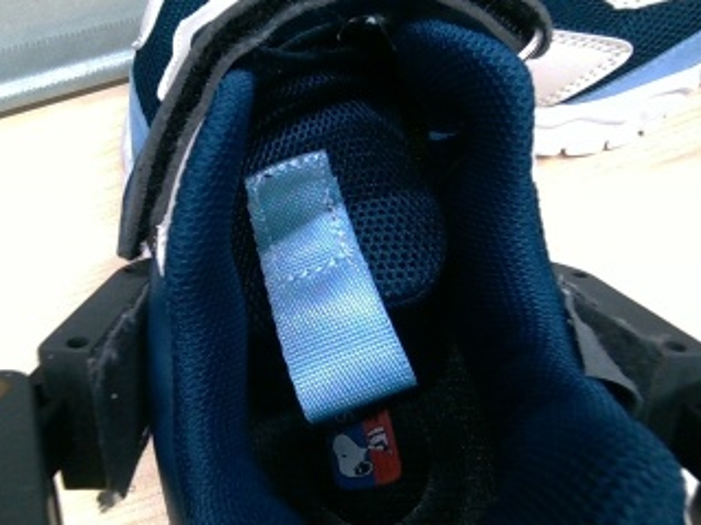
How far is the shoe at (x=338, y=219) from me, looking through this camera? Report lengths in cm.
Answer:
About 7.4 cm.
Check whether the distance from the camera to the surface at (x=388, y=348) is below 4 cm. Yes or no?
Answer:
No.
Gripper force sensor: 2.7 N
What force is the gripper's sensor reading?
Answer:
The gripper's force sensor reads 2.7 N.
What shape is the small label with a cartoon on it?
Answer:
The label is a rectangle with rounded corners.
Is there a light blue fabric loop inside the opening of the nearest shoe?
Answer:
Yes, a light blue fabric loop is inside the shoe's opening.
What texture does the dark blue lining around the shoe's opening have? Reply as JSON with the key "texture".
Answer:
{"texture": "mesh"}
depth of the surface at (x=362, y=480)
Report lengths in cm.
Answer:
The depth is 8.2 cm.
